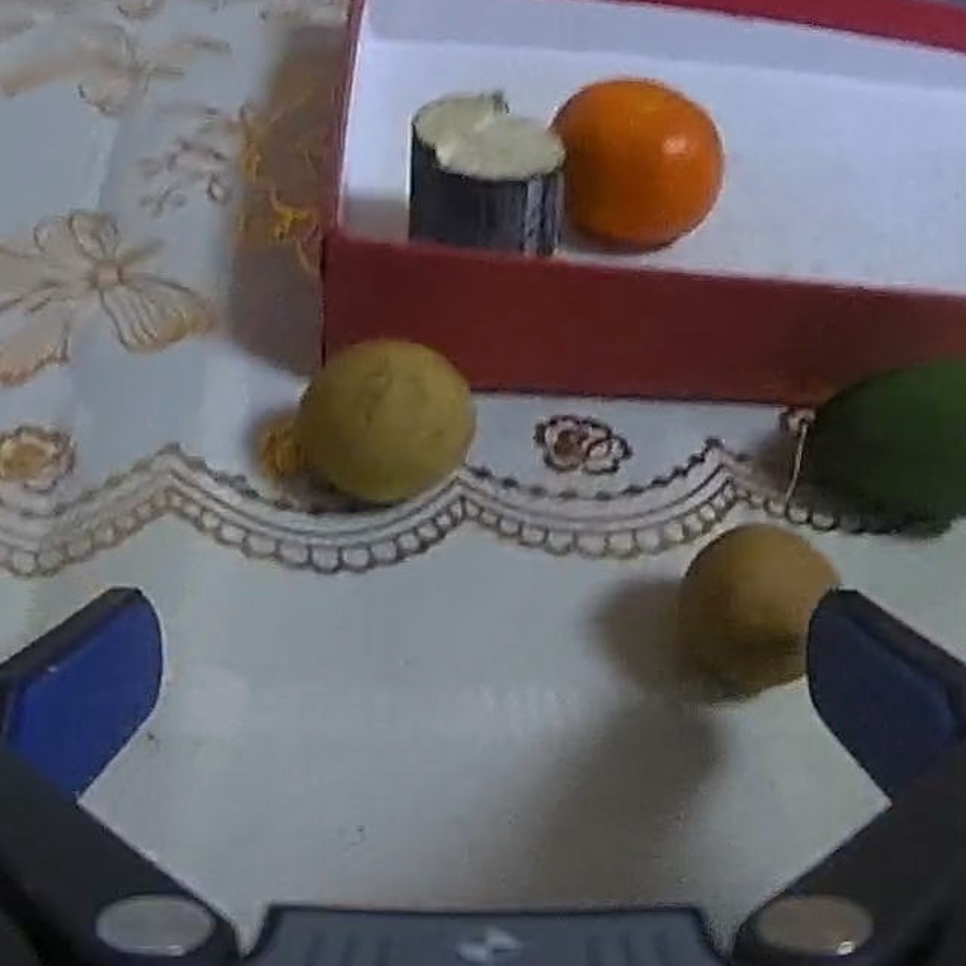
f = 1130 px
Query: If the image were cropped to keep only x < width / 2, would the part of the red box at x=820, y=344 be cut out?
Result: yes
Query: Using screen coordinates where y increases downward, is the dy needed to move a cursor from the dark-skinned cut chunk at x=489, y=175 to the green fruit at x=915, y=447 negative or positive?
Result: positive
Query: Moving your eyes downward from the top of the picture, which do you hit first: the yellowish round fruit at x=387, y=418 or the orange at x=643, y=162?
Result: the orange
Query: If the arm must grab whichever item is horizontally nearer the left edge of the image, which does it take, the green fruit at x=915, y=447 or the dark-skinned cut chunk at x=489, y=175?
Result: the dark-skinned cut chunk
Query: If the arm on the image's right takes whichever of the two is further right, which does it take, the yellowish round fruit at x=387, y=418 or the green fruit at x=915, y=447?
Result: the green fruit
Query: Suppose the orange at x=643, y=162 gets packed so it sits right over the yellowish round fruit at x=387, y=418. In the photo, does the orange at x=643, y=162 move right or left?
Result: left
